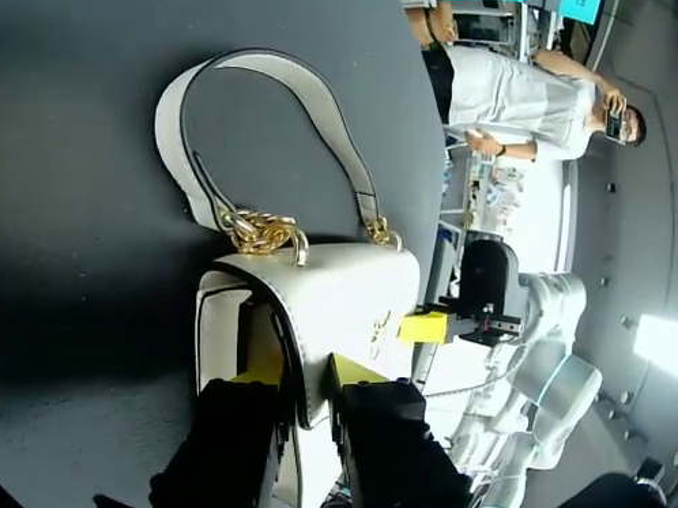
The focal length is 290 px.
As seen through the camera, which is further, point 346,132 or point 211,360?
point 346,132

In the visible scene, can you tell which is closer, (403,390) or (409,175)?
(403,390)

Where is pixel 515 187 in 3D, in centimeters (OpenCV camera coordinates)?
(329.7, -121.6, 453.3)

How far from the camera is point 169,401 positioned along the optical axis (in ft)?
0.32

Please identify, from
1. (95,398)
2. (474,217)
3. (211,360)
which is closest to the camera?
(95,398)

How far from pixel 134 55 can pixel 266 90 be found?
0.07 metres

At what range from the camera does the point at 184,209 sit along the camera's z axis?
94 millimetres

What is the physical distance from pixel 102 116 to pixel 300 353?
101 millimetres

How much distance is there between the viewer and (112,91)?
0.186 feet

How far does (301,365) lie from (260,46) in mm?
139

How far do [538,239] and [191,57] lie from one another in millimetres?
5690

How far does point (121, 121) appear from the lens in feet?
0.21

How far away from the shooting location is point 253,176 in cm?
12.4

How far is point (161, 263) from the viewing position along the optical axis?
0.09m

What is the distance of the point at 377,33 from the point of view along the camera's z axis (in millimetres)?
221

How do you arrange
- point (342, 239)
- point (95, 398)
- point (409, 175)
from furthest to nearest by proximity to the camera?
1. point (409, 175)
2. point (342, 239)
3. point (95, 398)

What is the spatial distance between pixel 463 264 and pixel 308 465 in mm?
281

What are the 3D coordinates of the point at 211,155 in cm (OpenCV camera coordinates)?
(-4.9, -3.9, 10.0)

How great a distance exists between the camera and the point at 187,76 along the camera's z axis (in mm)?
71

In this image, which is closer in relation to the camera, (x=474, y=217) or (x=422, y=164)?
(x=422, y=164)

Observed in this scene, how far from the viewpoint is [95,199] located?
0.204 feet

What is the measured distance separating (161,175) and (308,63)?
0.365 feet

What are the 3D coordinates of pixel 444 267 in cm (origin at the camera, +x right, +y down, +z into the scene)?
(47.5, 6.0, 123.7)
